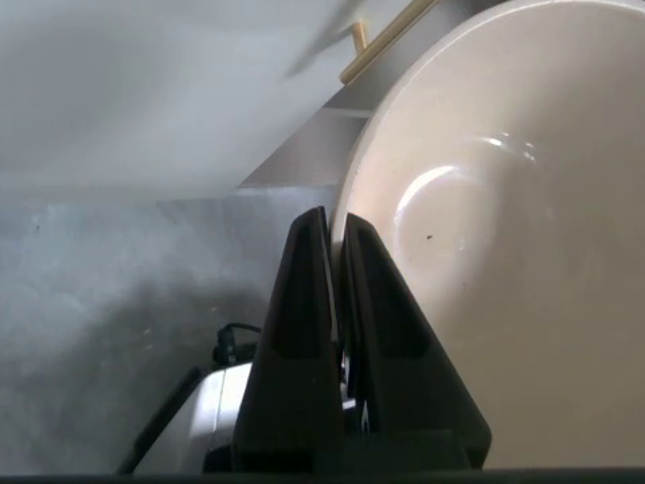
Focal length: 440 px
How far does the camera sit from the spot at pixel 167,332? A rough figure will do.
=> The spot at pixel 167,332 sits about 0.76 m away.
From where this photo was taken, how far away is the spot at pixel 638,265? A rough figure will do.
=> About 0.16 m.
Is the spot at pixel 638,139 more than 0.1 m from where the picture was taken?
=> yes
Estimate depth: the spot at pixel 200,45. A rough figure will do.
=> Roughly 0.29 m.
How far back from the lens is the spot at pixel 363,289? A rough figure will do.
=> The camera is 0.09 m from the spot at pixel 363,289.
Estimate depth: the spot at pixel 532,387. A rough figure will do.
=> The spot at pixel 532,387 sits about 0.16 m away.
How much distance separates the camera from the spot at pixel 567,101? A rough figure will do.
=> It's roughly 0.15 m from the lens.
